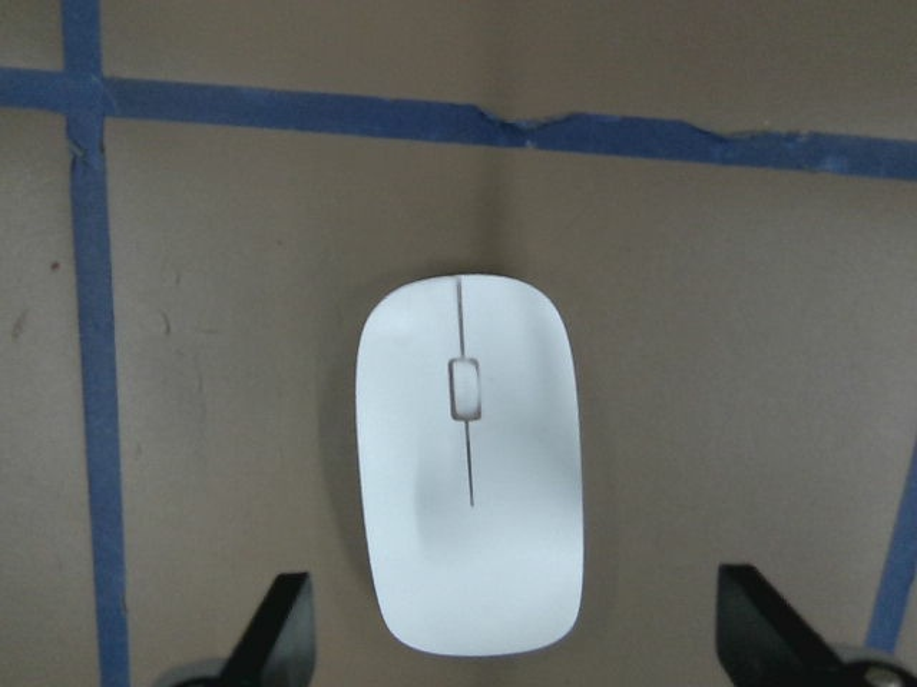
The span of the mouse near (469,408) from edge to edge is 58 mm.
